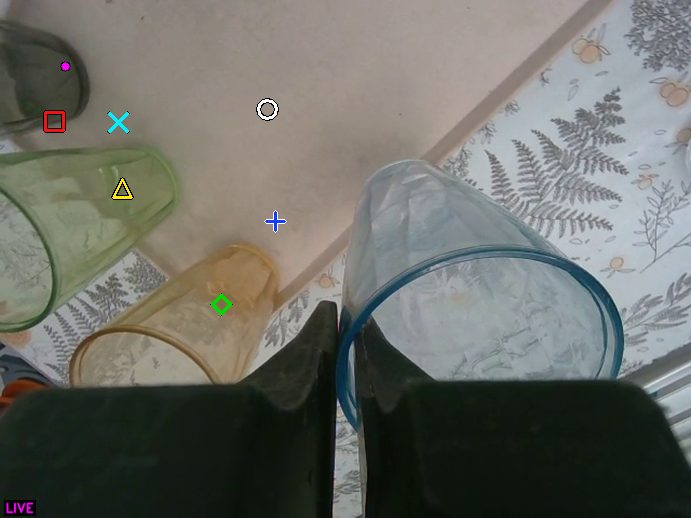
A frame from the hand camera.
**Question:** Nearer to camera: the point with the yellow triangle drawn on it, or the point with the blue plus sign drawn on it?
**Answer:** The point with the yellow triangle drawn on it is closest.

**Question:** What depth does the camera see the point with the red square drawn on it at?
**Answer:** I'd estimate 28.0 cm.

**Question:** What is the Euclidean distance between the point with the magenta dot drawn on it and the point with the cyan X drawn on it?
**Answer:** Looks like 4.5 cm.

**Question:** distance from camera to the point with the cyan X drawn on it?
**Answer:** The camera is 30.2 cm from the point with the cyan X drawn on it.

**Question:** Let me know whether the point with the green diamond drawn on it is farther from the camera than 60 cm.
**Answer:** No.

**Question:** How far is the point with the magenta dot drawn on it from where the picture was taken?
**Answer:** 27.0 cm.

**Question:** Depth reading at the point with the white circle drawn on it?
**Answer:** Roughly 28.5 cm from the viewpoint.

